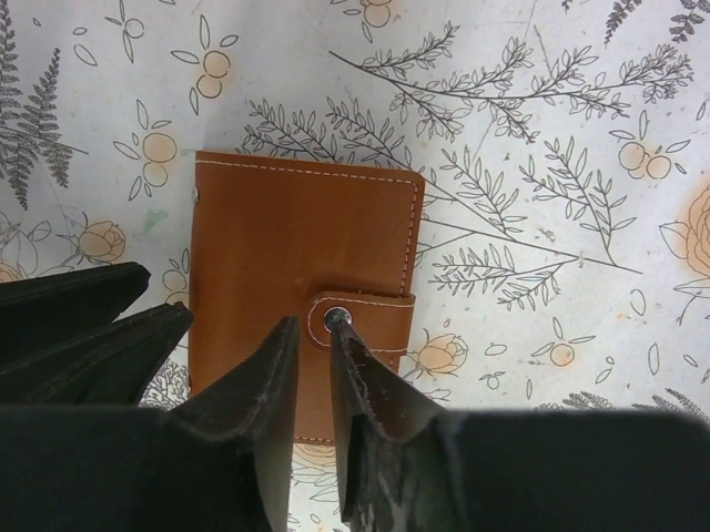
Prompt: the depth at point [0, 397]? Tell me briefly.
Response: 10.5 cm from the camera.

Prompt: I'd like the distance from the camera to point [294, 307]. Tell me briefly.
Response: I'd estimate 16.9 cm.

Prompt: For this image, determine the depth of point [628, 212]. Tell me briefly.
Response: The camera is 18.0 cm from point [628, 212].

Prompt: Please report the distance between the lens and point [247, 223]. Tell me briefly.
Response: Estimated at 16.3 cm.

